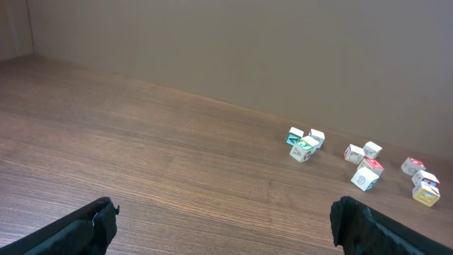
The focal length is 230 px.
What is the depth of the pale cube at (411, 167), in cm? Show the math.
Real size ≈ 3.9 cm
Edge pixels: (406, 173), (419, 161)
Apparent size = sqrt((419 - 406)^2 + (173 - 161)^2) = 18 px
Distance from the camera = focal length * real size / apparent size = 230 * 3.9 / 18 = 49.8 cm
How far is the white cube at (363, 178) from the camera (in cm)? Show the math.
Real size ≈ 3.8 cm
Edge pixels: (358, 187), (370, 170)
Apparent size = sqrt((370 - 358)^2 + (187 - 170)^2) = 21 px
Distance from the camera = focal length * real size / apparent size = 230 * 3.8 / 21 = 41.6 cm
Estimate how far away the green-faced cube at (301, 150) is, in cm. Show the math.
Real size ≈ 4.0 cm
Edge pixels: (295, 159), (307, 143)
Apparent size = sqrt((307 - 295)^2 + (159 - 143)^2) = 20 px
Distance from the camera = focal length * real size / apparent size = 230 * 4.0 / 20 = 46.0 cm
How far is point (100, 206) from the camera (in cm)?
8.6
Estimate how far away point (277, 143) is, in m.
0.50
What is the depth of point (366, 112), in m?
0.61
